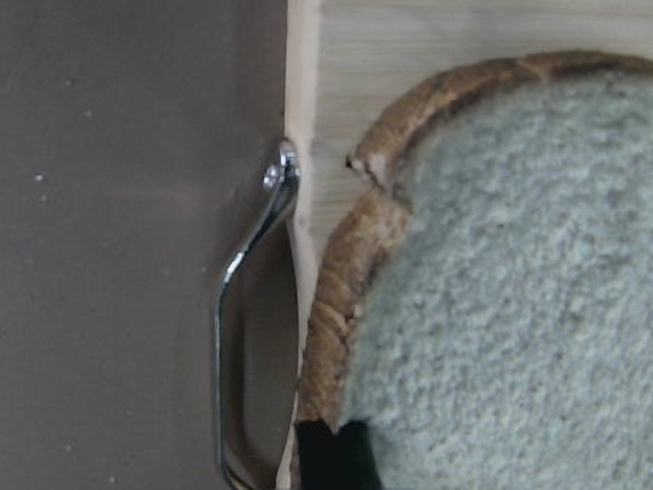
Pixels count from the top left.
**which is deeper the point at (219, 455) or the point at (464, 120)
Reply in plain English.**
The point at (219, 455), by depth.

**The point at (342, 404) closer than 0.091 m to the lens? Yes or no?**
No.

**If I drew a straight line from the point at (3, 350) to the point at (342, 404), how long would it be? Reply in plain English.**
Around 0.08 m, point to point.

